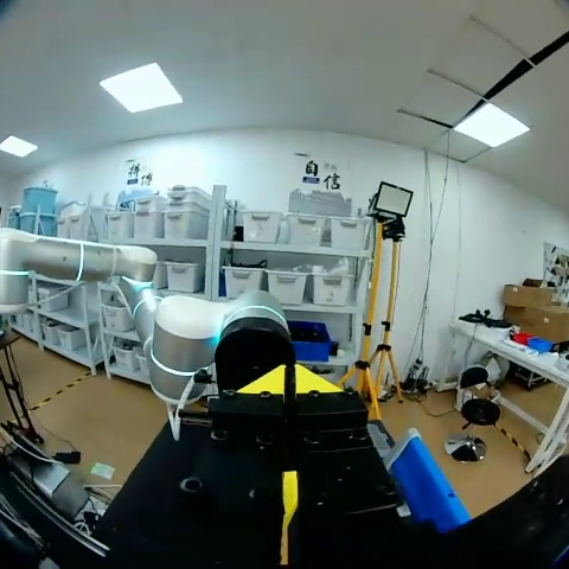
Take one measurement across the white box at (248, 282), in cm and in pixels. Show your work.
Actual size ≈ 25.9 cm
Edge pixels: (225, 282), (261, 282)
Apparent size = 261 − 225 = 36 px
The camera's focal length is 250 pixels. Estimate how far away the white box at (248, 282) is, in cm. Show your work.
Depth = focal length × actual size ÷ apparent size = 250 × 25.9 ÷ 36 = 179.9 cm
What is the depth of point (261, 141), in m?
2.26
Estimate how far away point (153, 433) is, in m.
1.34
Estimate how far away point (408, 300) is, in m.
2.34
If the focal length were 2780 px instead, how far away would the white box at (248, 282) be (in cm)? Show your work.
Depth = focal length × actual size ÷ apparent size = 2780 × 25.9 ÷ 36 = 2000.1 cm
